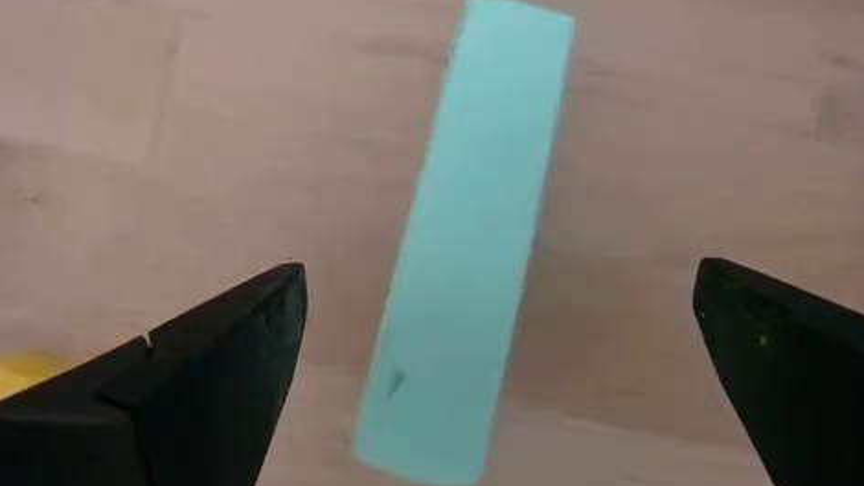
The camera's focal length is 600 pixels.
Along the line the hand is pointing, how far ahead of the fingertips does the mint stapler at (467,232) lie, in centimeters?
Something like 2.0 centimeters.

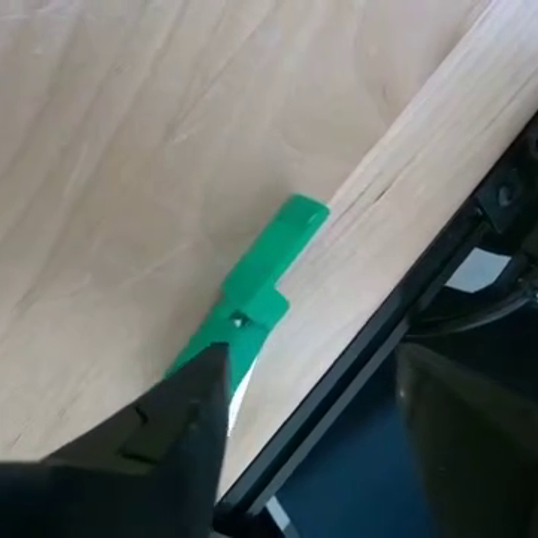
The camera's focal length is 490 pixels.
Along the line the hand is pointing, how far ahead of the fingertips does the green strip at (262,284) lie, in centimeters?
Something like 1.8 centimeters.

